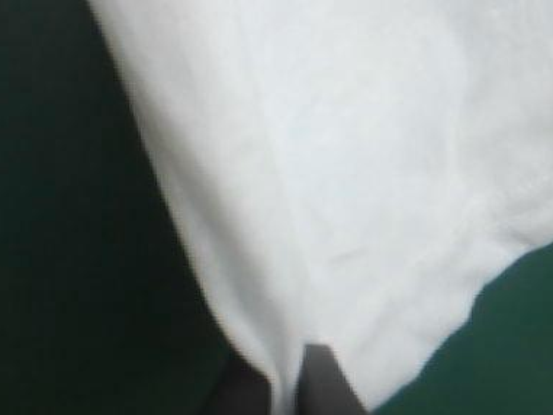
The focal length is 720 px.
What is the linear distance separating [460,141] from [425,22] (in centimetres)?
2.9

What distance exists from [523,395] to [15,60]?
0.15 m

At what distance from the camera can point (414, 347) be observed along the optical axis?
17.3 cm

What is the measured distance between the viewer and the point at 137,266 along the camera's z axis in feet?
0.52

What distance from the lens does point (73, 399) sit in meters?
0.16

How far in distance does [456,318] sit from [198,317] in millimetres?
64

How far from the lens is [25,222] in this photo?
0.15 metres

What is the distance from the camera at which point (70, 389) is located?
16.1 cm

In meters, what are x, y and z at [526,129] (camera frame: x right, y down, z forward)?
(0.059, -0.018, 0.169)

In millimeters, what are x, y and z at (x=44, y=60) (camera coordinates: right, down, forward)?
(-47, -30, 146)

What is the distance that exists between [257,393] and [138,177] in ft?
0.23

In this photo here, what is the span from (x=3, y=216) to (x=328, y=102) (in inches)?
2.86

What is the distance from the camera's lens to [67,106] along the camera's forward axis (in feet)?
0.49

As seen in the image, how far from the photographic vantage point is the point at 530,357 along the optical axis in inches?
7.34

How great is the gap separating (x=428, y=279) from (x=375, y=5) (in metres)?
0.07

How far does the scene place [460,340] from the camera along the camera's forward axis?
18.0 cm

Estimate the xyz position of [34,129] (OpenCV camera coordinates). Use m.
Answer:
(-0.050, -0.016, 0.148)

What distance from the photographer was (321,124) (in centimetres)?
15.5
